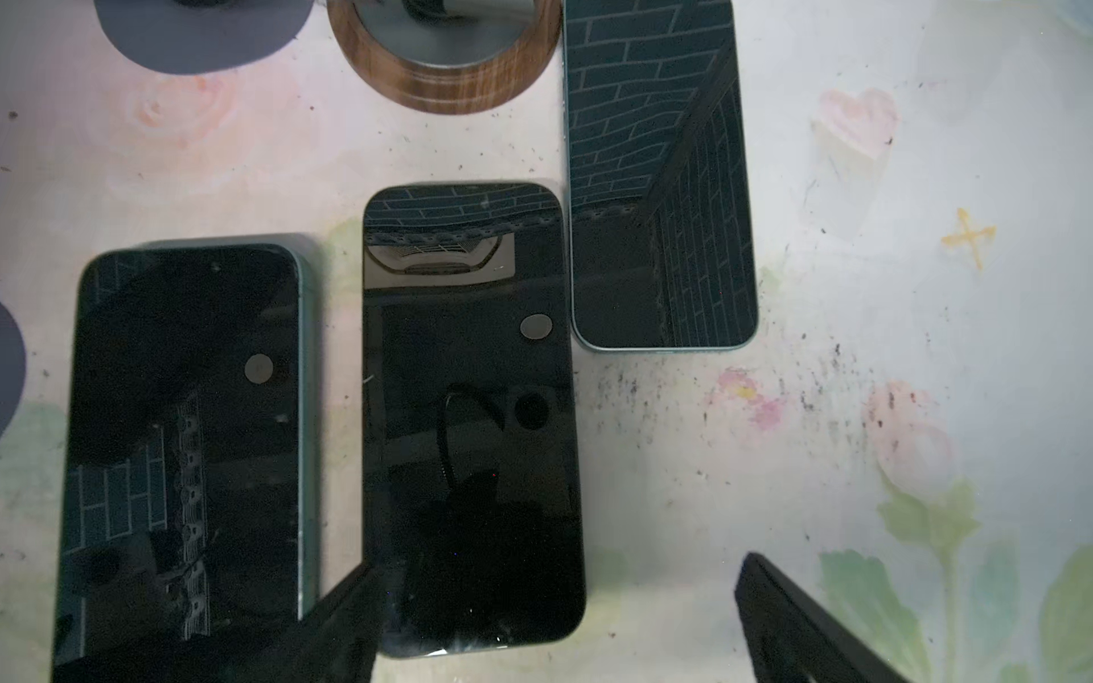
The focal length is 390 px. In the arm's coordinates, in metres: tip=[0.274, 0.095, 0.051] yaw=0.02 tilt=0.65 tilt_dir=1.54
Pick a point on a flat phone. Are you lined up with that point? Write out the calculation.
Flat phone: pixel (473, 414)
Where the gripper would land if lowered vertically: (547, 538)
Error right in the image ~ -0.025 m
Error up in the image ~ 0.039 m
Image right, in the arm's axes = (cos(yaw), sin(yaw)) = (cos(0.02), sin(0.02)) = (1.000, 0.020)
Image up, in the arm's axes = (-sin(yaw), cos(yaw)) = (-0.020, 1.000)
Move = error right * image right + error up * image up = -0.025 * (1.000, 0.020) + 0.039 * (-0.020, 1.000) = (-0.026, 0.038) m
New position = tip + move = (0.274, 0.095) + (-0.026, 0.038) = (0.248, 0.133) m
Length of the move = sqrt((-0.026)**2 + 0.038**2) = 0.046 m
Lined up (within 0.02 m)? 0.046 >= 0.02, so no
